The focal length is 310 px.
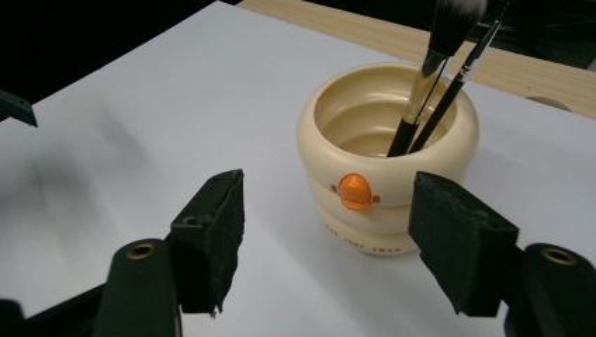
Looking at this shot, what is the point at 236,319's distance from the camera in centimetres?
21.6

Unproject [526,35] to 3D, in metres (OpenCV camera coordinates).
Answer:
(1.019, -0.592, 1.350)

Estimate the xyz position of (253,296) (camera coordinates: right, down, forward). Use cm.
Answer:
(-3.2, 9.4, 22.3)

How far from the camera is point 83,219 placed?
12.14 inches

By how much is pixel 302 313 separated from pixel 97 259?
0.648ft

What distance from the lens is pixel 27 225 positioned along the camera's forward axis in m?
0.321

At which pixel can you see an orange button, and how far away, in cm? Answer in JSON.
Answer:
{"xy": [354, 190], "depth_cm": 15.4}

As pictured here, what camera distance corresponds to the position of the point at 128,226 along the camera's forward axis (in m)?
0.289

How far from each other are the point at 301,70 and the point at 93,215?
28.3 centimetres

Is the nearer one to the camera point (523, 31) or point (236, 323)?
point (236, 323)

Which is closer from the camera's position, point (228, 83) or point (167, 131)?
point (167, 131)

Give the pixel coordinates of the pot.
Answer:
(387, 152)

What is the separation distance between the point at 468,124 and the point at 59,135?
48.5cm

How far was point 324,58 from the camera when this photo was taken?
390 millimetres

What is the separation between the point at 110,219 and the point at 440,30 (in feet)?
1.050

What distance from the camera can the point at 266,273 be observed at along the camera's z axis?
232 millimetres

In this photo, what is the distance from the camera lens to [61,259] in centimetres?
28.4

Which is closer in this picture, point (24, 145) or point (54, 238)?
point (54, 238)

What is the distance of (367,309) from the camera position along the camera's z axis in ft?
0.660
